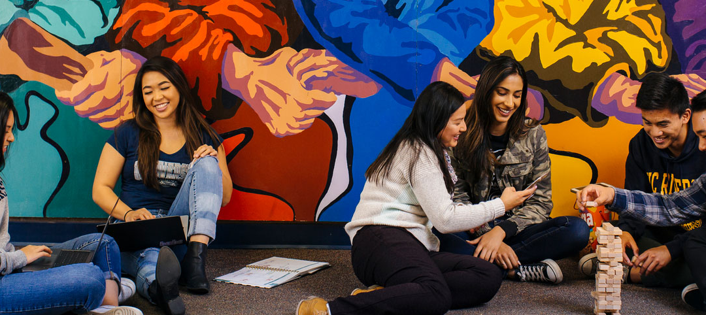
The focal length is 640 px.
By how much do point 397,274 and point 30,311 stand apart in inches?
45.8

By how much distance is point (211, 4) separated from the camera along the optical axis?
11.6 ft

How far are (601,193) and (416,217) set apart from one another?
721mm

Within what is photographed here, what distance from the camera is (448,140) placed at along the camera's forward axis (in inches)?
96.8

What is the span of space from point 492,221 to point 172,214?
4.80 ft

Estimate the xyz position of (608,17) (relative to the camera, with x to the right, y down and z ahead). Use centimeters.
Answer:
(133, -73, 329)

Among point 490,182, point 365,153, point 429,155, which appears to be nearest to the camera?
point 429,155

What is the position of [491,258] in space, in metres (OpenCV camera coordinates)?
(0.59, 0.43, 2.66)

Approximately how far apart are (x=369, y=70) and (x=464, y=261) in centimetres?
139

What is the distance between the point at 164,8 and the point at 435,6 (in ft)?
4.81

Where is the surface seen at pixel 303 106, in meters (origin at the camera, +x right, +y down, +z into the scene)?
(-0.26, -0.27, 3.50)

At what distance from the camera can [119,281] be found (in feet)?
7.68

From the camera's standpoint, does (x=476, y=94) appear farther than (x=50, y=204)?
No

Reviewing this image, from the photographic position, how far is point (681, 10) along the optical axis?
3.23 metres

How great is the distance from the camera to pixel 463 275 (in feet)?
7.61

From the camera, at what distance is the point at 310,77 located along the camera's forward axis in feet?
11.5

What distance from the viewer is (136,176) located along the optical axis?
10.0ft

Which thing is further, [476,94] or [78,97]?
[78,97]

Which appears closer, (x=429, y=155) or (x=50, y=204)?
(x=429, y=155)

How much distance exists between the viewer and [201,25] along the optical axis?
354 cm

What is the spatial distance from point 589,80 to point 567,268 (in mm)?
1006

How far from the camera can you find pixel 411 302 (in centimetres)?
212

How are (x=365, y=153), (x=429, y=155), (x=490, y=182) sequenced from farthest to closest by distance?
1. (x=365, y=153)
2. (x=490, y=182)
3. (x=429, y=155)
